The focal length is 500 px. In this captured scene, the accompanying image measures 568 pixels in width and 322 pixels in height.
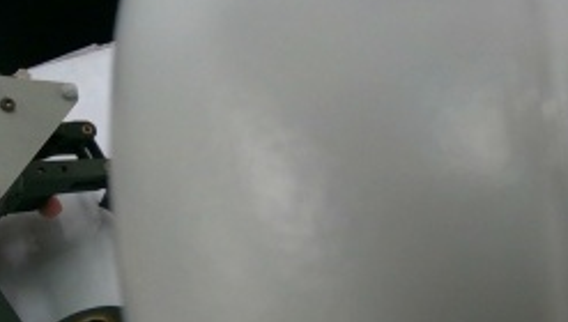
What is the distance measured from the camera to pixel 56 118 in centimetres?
20.6

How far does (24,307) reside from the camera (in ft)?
0.893

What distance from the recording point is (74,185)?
264mm

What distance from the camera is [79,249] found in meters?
0.294

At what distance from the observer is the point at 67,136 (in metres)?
0.264

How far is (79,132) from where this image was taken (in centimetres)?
26.8
